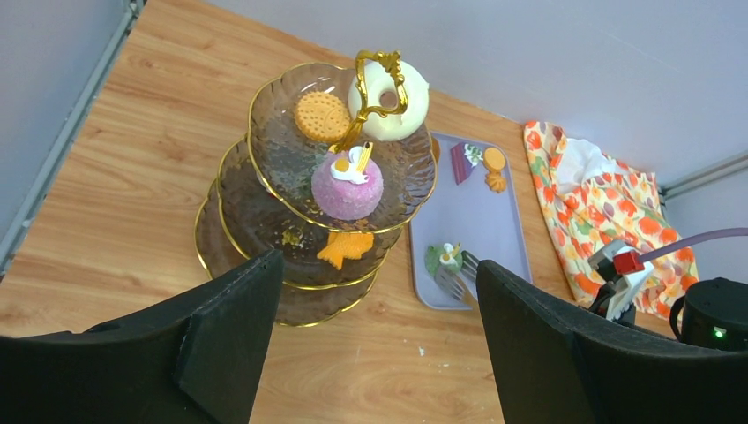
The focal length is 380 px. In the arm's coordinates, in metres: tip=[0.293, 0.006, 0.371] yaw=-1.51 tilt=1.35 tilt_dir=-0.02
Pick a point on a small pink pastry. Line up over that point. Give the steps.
Small pink pastry: pixel (347, 189)
Going straight down, the gripper lands at: (267, 355)
Offset right in the picture ≈ 0.013 m
Offset up in the picture ≈ 0.092 m
Picture right, in the arm's axes = (cos(yaw), sin(yaw)) = (cos(-1.51), sin(-1.51)) = (0.061, -0.998)
Picture up, in the arm's axes = (-sin(yaw), cos(yaw)) = (0.998, 0.061)
Move = offset right · picture right + offset up · picture up = 0.013 · (0.061, -0.998) + 0.092 · (0.998, 0.061) = (0.093, -0.007) m
New position = tip + move = (0.293, 0.006) + (0.093, -0.007) = (0.386, -0.001) m
Distance to move = √(0.093² + (-0.007)²) = 0.093 m
Already lined up (within 0.02 m)? 0.093 ≥ 0.02, so no
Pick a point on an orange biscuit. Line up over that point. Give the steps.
Orange biscuit: pixel (320, 114)
Going straight down, the gripper lands at: (267, 355)
Offset right in the picture ≈ -0.011 m, after correcting for the viewing angle (in raw pixels, the point is right of the landing spot)
Offset up in the picture ≈ 0.168 m
Picture right, in the arm's axes = (cos(yaw), sin(yaw)) = (cos(-1.51), sin(-1.51)) = (0.061, -0.998)
Picture up, in the arm's axes = (-sin(yaw), cos(yaw)) = (0.998, 0.061)
Move = offset right · picture right + offset up · picture up = -0.011 · (0.061, -0.998) + 0.168 · (0.998, 0.061) = (0.167, 0.021) m
New position = tip + move = (0.293, 0.006) + (0.167, 0.021) = (0.460, 0.027) m
Distance to move = √(0.167² + 0.021²) = 0.168 m
Already lined up (within 0.02 m)? 0.168 ≥ 0.02, so no
